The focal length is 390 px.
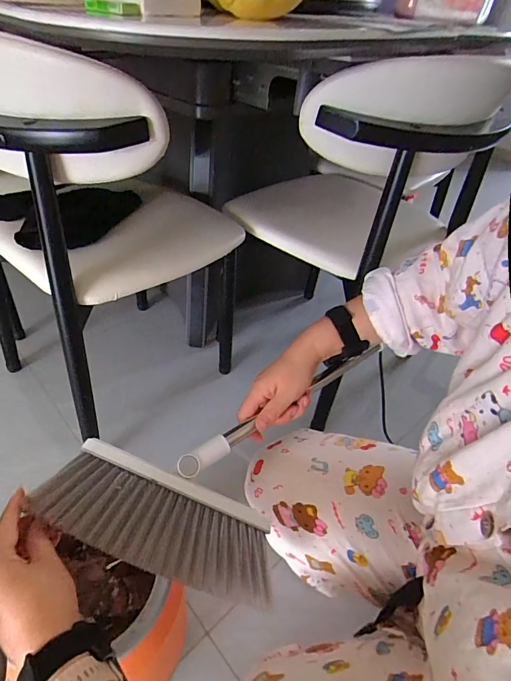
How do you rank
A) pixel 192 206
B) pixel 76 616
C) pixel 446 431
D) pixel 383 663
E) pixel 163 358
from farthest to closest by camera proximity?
pixel 163 358 → pixel 192 206 → pixel 383 663 → pixel 446 431 → pixel 76 616

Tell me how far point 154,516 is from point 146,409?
61.7 cm

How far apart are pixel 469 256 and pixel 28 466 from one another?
91.2 cm

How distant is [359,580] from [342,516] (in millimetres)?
90

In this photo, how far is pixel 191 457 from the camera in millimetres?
433

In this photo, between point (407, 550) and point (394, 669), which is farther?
point (407, 550)

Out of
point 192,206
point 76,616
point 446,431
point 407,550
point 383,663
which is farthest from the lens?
point 192,206

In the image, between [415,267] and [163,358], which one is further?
[163,358]

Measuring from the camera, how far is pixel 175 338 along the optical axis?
123.1cm

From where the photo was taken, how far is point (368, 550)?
1.542 feet

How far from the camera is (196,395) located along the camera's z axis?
104.9 centimetres

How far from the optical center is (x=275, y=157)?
3.329 feet

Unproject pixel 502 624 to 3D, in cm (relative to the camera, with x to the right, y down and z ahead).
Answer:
(13.9, 16.2, 23.3)

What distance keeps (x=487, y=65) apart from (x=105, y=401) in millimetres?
989

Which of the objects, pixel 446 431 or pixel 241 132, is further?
pixel 241 132

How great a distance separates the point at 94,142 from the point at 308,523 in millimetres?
529

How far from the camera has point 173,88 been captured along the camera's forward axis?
790mm

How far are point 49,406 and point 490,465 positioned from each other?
95.8cm

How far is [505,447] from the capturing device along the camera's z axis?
0.908ft

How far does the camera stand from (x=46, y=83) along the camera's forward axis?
0.443 metres

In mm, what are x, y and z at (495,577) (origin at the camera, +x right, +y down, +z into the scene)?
(171, 171, 295)

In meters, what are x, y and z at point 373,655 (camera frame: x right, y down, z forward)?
(0.119, 0.324, 0.409)

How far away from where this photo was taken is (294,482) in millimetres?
487
